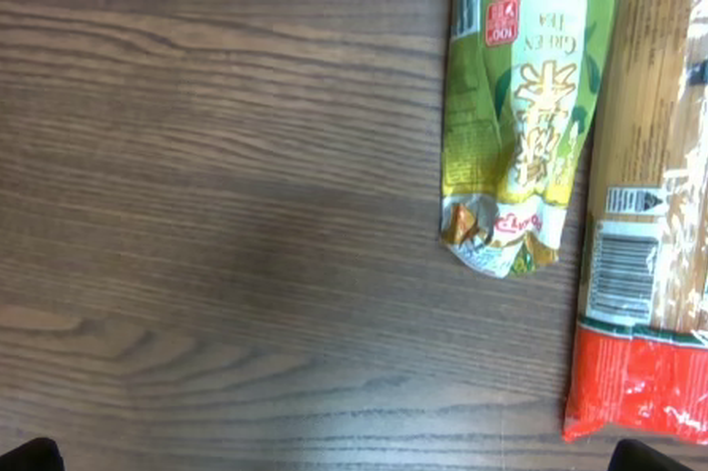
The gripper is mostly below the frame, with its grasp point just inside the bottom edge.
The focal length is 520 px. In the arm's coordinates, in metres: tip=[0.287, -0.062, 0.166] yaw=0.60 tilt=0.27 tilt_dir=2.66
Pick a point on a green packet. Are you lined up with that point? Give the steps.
Green packet: at (531, 45)
Spot straight below the gripper: (369, 279)
Error right in the picture ~ 0.059 m
Error up in the picture ~ 0.100 m
Picture right, in the arm's axes = (cos(yaw), sin(yaw)) = (cos(0.60), sin(0.60)) = (0.825, 0.565)
Picture up, in the arm's axes = (-sin(yaw), cos(yaw)) = (-0.565, 0.825)
Move = error right * picture right + error up * picture up = 0.059 * (0.825, 0.565) + 0.100 * (-0.565, 0.825) = (-0.008, 0.116) m
New position = tip + move = (0.287, -0.062) + (-0.008, 0.116) = (0.279, 0.054) m
Distance to move = sqrt((-0.008)**2 + 0.116**2) = 0.116 m
Lined up (within 0.02 m)? 0.116 >= 0.02, so no
